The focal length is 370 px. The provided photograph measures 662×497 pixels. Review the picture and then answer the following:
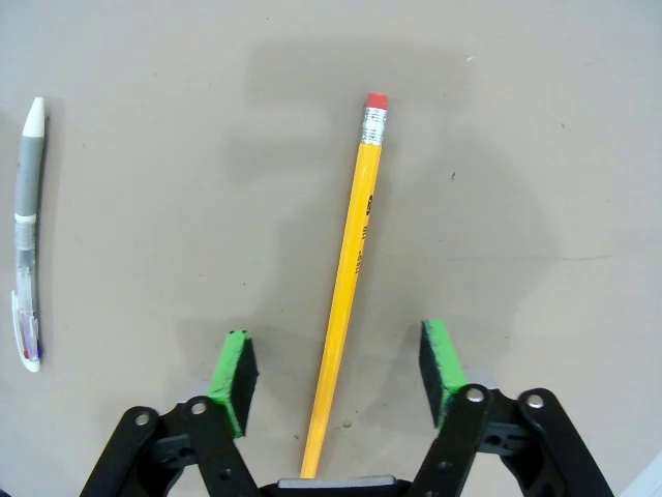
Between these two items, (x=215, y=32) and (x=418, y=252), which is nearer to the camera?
(x=215, y=32)

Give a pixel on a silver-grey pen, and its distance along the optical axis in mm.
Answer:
(24, 227), 126 mm

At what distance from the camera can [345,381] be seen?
0.525ft

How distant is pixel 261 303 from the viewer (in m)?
0.147

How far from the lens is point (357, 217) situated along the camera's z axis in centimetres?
12.8

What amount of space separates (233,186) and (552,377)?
17.7cm

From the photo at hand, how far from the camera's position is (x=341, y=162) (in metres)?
0.128

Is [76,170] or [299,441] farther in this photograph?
[299,441]

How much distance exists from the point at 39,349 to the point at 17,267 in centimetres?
5.0

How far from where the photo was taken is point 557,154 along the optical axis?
0.127 m

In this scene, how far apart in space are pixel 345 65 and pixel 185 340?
0.127m

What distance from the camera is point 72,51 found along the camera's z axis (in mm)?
109

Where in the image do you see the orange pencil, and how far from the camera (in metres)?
(350, 280), 0.137 metres

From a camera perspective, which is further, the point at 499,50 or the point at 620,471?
the point at 620,471

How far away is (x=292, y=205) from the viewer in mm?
133

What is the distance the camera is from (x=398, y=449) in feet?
0.580

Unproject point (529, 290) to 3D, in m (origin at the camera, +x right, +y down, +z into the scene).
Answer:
(0.085, 0.015, 0.146)

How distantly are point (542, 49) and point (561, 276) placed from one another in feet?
0.317

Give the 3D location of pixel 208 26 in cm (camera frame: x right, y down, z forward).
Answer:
(-4.4, -8.2, 11.1)
